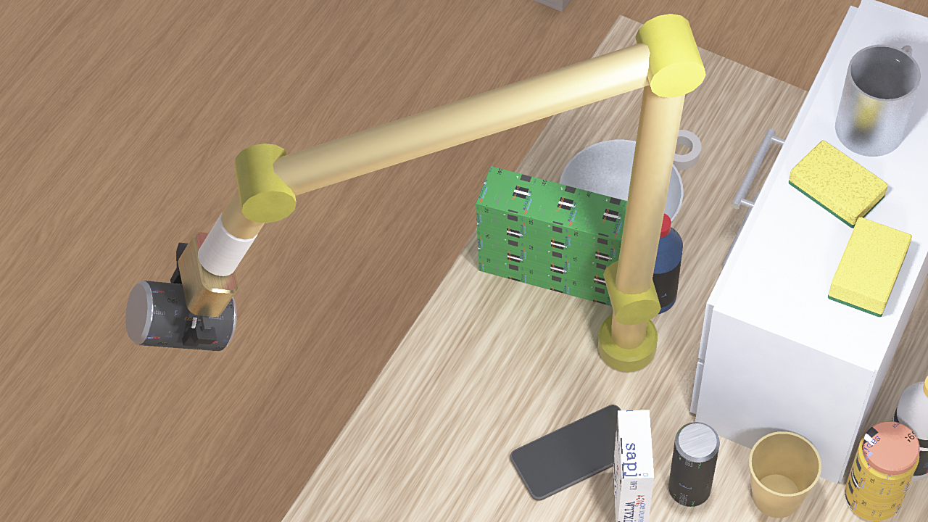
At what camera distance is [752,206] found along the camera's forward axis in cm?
221.6

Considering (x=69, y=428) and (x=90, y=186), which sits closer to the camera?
(x=69, y=428)

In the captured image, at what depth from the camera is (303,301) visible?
133.85 inches

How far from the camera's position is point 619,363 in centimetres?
232.8

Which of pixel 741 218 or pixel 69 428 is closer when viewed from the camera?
pixel 741 218

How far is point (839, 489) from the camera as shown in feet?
7.374

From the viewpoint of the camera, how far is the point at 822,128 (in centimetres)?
218.7

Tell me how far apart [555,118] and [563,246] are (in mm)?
313

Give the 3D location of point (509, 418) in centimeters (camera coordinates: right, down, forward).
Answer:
(5.8, 20.2, 231.6)

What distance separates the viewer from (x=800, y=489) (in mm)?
2236

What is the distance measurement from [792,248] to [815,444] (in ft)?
0.861

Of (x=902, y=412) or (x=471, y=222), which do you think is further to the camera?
(x=471, y=222)

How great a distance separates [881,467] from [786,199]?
1.087ft

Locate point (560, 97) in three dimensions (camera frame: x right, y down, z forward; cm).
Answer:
(9.9, -16.8, 185.8)

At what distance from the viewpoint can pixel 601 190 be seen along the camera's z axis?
2493 millimetres

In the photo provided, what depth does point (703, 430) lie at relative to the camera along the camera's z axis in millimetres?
2149

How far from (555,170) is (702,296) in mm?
282
